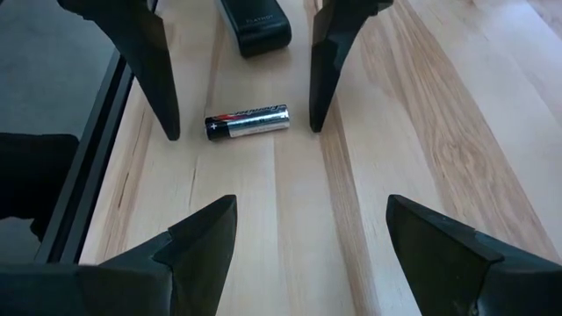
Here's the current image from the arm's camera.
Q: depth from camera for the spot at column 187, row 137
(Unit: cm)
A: 17.9 centimeters
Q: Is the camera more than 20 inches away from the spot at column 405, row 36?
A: No
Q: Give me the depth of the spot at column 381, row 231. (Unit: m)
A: 0.144 meters
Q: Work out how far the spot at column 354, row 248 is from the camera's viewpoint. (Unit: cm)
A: 14.0 centimeters
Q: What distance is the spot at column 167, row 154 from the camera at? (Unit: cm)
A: 17.3 centimeters
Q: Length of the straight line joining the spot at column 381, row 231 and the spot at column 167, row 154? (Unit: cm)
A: 13.0 centimeters
